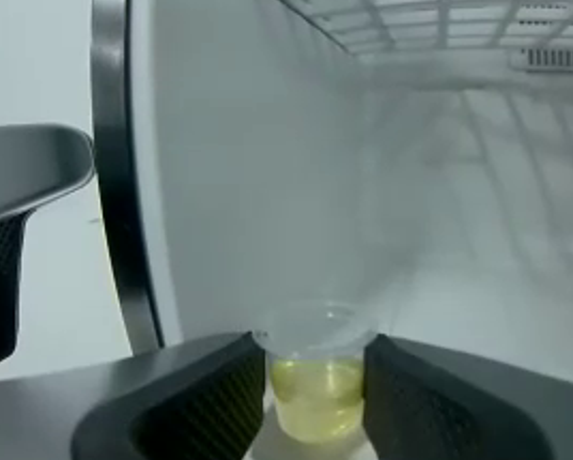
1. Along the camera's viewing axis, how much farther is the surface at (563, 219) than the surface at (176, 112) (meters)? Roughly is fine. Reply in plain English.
The depth gap between the surface at (176, 112) and the farther surface at (563, 219) is 0.12 m.
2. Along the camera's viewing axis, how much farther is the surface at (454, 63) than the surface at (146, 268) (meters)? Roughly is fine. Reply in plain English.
The depth gap between the surface at (146, 268) and the farther surface at (454, 63) is 0.11 m.
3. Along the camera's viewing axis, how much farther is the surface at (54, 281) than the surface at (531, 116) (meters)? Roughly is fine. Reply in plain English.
The depth gap between the surface at (531, 116) and the farther surface at (54, 281) is 0.33 m.
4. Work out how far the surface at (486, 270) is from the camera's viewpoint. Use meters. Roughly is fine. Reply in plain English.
Judging by eye, the surface at (486, 270) is 0.22 m from the camera.
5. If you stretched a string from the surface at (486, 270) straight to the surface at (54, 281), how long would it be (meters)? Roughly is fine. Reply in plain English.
The straight-line distance between the surface at (486, 270) and the surface at (54, 281) is 0.65 m.
